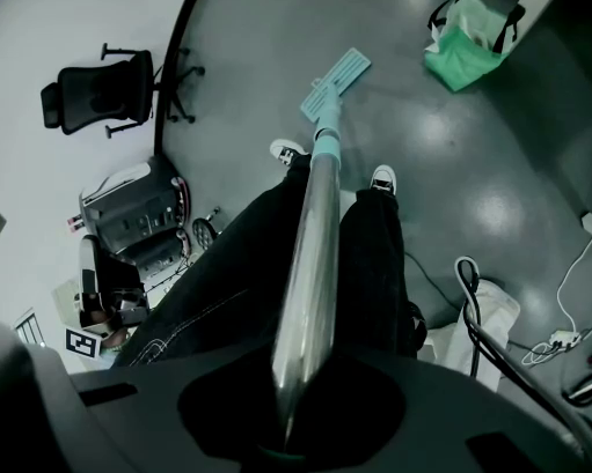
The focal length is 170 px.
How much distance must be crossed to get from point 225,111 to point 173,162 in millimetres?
1128

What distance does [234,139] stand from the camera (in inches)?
42.49

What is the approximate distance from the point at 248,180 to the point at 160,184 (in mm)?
1155

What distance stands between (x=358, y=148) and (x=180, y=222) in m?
2.08

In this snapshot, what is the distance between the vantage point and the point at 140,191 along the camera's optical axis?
4.593 ft

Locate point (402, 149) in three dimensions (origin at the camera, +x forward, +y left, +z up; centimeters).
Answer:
(60.9, -42.6, 35.6)

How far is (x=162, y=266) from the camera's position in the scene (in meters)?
2.20

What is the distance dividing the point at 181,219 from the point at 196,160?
81.0cm

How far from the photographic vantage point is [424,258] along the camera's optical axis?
28.08 inches

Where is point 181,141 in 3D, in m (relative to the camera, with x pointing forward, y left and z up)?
(1.445, 1.121, 0.949)

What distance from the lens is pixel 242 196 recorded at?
1.26 m

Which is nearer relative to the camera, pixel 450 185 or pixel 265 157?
pixel 450 185

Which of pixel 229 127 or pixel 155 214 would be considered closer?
pixel 229 127

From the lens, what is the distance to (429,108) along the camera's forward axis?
0.48 meters

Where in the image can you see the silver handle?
(311, 252)

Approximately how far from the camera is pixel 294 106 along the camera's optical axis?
2.565 feet

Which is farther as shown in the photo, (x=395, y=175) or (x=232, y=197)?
(x=232, y=197)

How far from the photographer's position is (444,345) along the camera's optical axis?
0.70 meters
